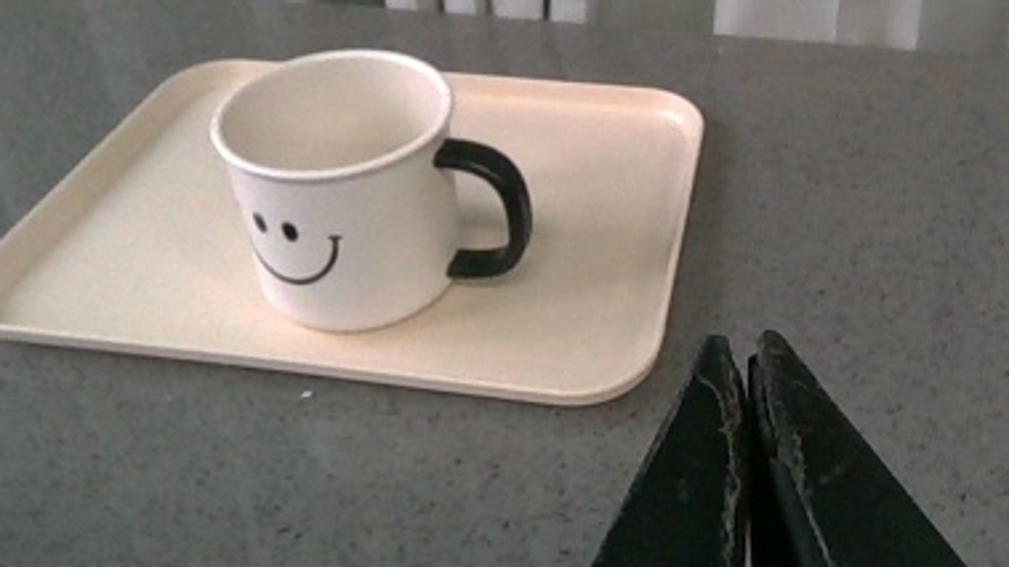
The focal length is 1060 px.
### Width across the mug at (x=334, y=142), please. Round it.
about 10cm

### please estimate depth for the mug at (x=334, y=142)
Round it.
about 47cm

